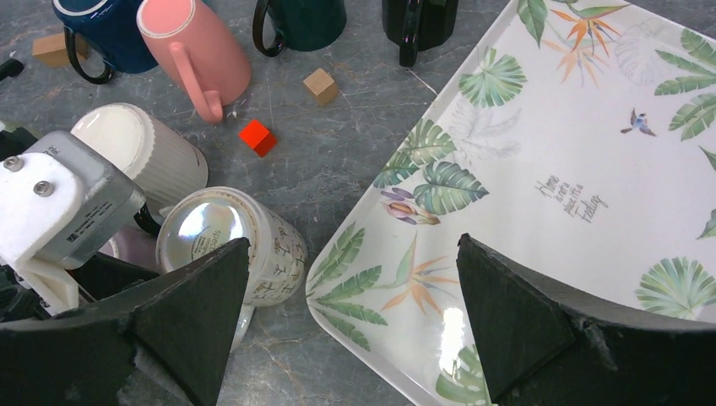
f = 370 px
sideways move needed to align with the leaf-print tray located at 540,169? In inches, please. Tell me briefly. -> From here, 7.1 in to the right.
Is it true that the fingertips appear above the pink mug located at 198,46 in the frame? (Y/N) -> N.
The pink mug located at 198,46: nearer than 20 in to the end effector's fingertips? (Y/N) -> Y
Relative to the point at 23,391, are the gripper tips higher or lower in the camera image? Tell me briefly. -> The gripper tips are higher in the camera image.
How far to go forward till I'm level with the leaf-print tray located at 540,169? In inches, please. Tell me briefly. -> 6.6 in forward.
